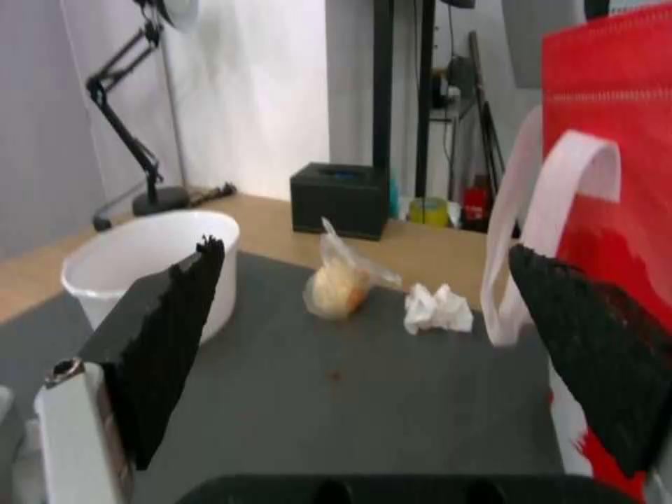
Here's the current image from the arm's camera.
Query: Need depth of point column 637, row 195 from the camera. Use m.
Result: 0.150
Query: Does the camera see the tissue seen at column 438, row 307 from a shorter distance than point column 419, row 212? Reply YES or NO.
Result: YES
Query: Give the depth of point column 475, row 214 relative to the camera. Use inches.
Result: 108.5
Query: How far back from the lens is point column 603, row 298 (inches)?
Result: 3.4
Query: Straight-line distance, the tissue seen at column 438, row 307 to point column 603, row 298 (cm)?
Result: 41.1
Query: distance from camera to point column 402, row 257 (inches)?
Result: 26.3
